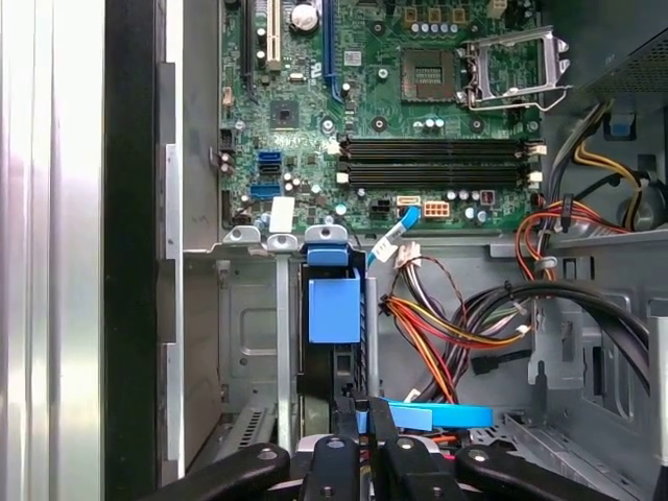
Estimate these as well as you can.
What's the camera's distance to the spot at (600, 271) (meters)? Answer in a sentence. From the lens, the spot at (600, 271) is about 0.254 m away.
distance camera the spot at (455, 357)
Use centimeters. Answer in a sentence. The spot at (455, 357) is at a depth of 26.4 cm.
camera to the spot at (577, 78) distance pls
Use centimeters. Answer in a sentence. Seen from the camera, the spot at (577, 78) lies at a depth of 28.6 cm.
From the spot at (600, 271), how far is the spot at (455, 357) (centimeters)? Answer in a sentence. Taking depth into account, the spot at (600, 271) and the spot at (455, 357) are 10.4 cm apart.
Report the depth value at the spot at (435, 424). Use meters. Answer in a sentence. The spot at (435, 424) appears at a camera distance of 0.162 m.
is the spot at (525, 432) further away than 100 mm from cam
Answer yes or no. Yes.
